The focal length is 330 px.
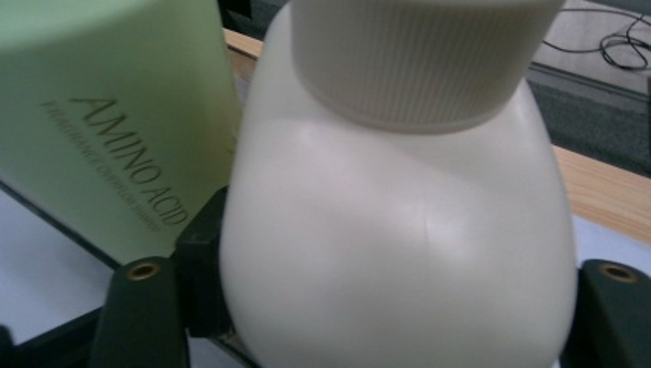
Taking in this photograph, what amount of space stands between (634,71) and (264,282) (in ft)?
6.077

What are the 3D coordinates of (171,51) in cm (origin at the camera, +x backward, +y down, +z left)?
(-7.6, -3.0, 3.5)

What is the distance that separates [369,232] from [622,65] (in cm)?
184.4

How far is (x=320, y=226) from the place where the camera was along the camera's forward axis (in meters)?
0.060

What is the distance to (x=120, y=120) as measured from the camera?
79 mm

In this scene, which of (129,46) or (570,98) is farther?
(570,98)

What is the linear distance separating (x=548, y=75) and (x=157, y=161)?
5.225 ft

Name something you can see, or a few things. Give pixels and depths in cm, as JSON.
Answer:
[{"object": "cream bottle", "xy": [399, 230], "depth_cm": 5.9}, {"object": "green bottle", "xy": [100, 115], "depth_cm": 7.5}]

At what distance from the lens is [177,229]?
10.8cm

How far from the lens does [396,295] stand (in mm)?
57

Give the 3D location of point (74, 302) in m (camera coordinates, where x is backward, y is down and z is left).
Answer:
(-0.209, 0.076, 0.158)

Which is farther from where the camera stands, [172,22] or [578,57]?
[578,57]

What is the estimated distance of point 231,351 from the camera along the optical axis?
0.194 m

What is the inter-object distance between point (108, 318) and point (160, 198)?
4.8 cm

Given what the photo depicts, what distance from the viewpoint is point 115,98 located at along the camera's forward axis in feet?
0.243

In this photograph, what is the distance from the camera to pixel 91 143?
80 mm

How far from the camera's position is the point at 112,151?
84 mm

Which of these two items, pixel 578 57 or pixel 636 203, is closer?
pixel 636 203
